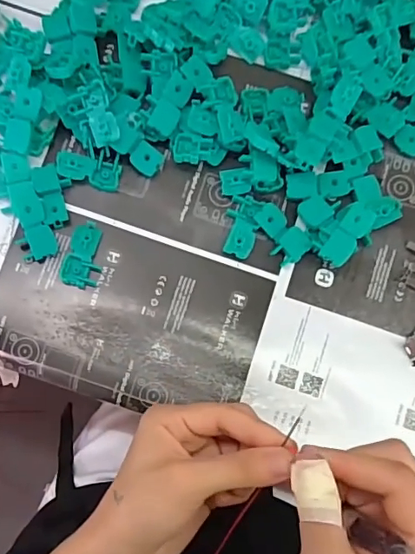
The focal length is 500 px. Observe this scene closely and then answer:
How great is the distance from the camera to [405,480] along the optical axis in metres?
0.222

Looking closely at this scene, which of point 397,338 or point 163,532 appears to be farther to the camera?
point 397,338

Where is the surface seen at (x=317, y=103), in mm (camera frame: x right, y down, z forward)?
(74, -118, 383)

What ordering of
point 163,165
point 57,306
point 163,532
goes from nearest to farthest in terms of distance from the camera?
point 163,532 → point 57,306 → point 163,165

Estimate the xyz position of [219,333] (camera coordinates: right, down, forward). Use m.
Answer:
(0.007, 0.039, 0.340)

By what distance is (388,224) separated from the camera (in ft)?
1.219

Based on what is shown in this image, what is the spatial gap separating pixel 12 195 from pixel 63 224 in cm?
3.9

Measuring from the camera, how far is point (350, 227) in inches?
14.03

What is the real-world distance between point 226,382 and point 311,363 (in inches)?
2.38

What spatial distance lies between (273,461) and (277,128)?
23.5 cm

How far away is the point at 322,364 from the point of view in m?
0.345

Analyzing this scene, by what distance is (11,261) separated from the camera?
33.3 cm

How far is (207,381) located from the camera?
1.080 feet

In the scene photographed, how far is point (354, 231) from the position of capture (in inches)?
14.02

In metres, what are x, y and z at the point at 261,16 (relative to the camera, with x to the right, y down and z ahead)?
(0.035, -0.180, 0.389)

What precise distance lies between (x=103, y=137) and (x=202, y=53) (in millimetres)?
94

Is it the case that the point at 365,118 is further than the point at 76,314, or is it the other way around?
the point at 365,118

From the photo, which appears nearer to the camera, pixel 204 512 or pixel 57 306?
pixel 204 512

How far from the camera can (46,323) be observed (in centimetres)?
32.5

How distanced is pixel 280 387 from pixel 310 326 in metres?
0.047

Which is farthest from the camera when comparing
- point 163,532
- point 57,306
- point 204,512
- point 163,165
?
point 163,165

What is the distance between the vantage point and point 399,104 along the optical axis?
15.61 inches

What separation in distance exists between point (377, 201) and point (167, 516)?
25.4 centimetres
